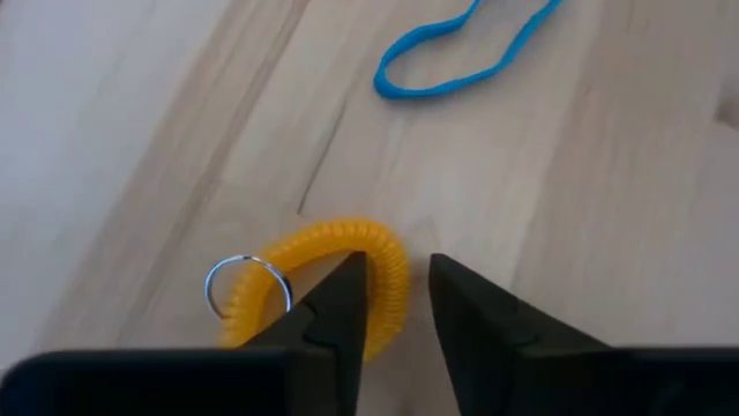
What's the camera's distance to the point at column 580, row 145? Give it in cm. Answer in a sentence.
The estimated depth of the point at column 580, row 145 from the camera is 11.3 centimeters.
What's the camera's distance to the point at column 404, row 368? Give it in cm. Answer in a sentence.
The estimated depth of the point at column 404, row 368 from the camera is 9.7 centimeters.
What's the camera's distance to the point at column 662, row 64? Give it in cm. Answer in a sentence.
The estimated depth of the point at column 662, row 64 from the camera is 11.9 centimeters.
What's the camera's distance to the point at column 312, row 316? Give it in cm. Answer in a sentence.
The estimated depth of the point at column 312, row 316 from the camera is 6.8 centimeters.
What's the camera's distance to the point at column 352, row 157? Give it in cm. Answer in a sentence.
The estimated depth of the point at column 352, row 157 from the camera is 10.8 centimeters.
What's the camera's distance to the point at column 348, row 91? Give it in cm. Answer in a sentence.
The estimated depth of the point at column 348, row 91 from the camera is 11.1 centimeters.
